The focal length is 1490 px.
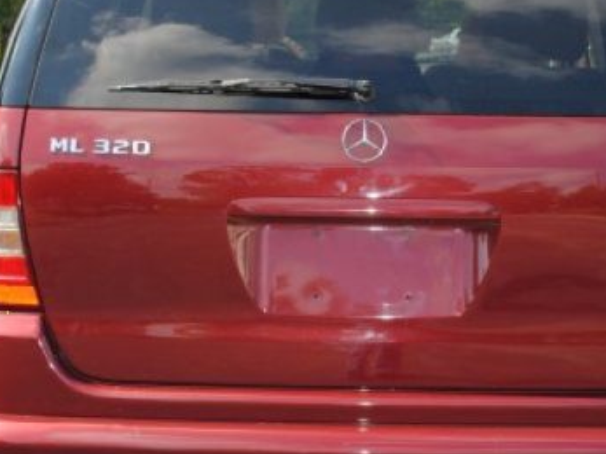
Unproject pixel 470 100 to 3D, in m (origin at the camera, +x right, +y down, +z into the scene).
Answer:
(0.38, -0.28, 3.34)

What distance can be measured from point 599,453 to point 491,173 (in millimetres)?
668

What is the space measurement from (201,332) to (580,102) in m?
1.00

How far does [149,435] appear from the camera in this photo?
3.36 m

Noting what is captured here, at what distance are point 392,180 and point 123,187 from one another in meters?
0.61

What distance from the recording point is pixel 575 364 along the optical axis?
11.0ft

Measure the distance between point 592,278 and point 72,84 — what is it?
126 cm

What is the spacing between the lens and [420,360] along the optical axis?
3322 millimetres

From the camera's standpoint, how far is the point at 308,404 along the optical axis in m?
3.34

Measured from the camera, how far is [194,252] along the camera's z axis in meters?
3.37

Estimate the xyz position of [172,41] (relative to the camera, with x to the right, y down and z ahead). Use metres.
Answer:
(-0.30, -0.43, 3.43)

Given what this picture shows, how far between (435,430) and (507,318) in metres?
0.30

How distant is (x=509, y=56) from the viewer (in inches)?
134

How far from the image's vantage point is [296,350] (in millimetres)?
3338

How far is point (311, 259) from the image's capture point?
3.34 m

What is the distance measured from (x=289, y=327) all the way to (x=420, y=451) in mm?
401

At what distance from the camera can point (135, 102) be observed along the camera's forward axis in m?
3.38

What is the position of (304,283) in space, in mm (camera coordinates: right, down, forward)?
(4, 127, 3341)
